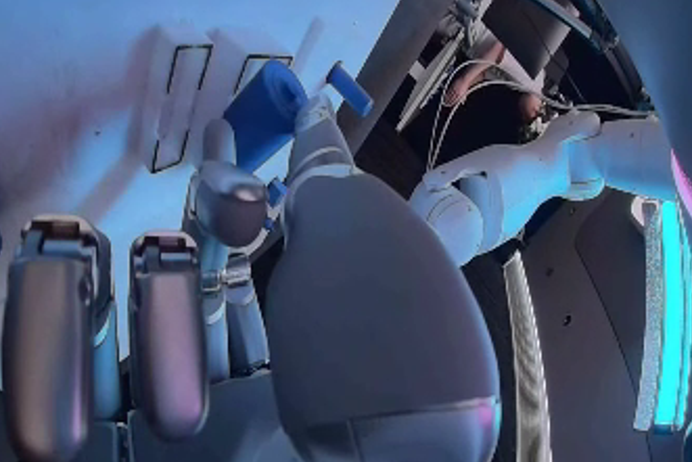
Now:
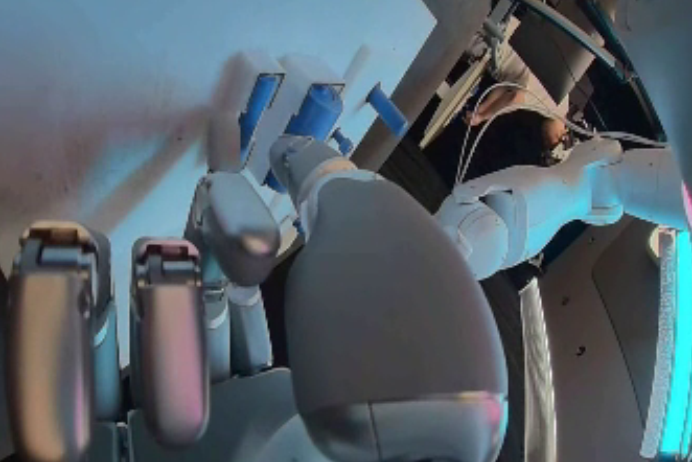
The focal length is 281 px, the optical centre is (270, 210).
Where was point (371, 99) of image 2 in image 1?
[332, 79]
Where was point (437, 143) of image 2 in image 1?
[415, 125]
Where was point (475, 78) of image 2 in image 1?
[450, 58]
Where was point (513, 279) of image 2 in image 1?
[495, 255]
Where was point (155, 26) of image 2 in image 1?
[47, 6]
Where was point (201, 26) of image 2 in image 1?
[104, 0]
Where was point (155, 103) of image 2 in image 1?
[62, 94]
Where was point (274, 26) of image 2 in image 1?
out of view
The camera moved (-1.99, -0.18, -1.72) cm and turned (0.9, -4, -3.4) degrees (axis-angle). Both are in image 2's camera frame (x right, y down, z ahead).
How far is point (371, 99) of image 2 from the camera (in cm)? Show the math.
Match in image 1: (332, 79)
Lens distortion: too large to triangulate
Depth by eye ≈ 24.7 cm
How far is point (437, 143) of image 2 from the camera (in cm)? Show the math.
Match in image 1: (415, 125)
Lens distortion: too large to triangulate
Depth by eye ≈ 233.4 cm
